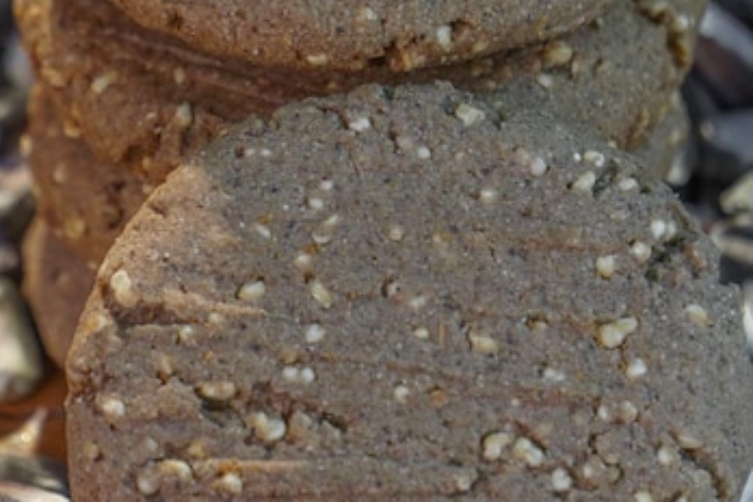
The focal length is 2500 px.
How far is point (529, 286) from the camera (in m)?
0.18
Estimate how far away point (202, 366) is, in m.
0.18
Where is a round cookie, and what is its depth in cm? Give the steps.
Location: (210, 96)
Edge pixels: (42, 76), (691, 57)
Apparent size = √((691 − 42)² + (76 − 57)²) = 649 px
True size ≈ 5.3 cm
Depth = focal length × true size ÷ apparent size = 2500 × 5.3 ÷ 649 = 20.4 cm
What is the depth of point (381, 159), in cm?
18.8
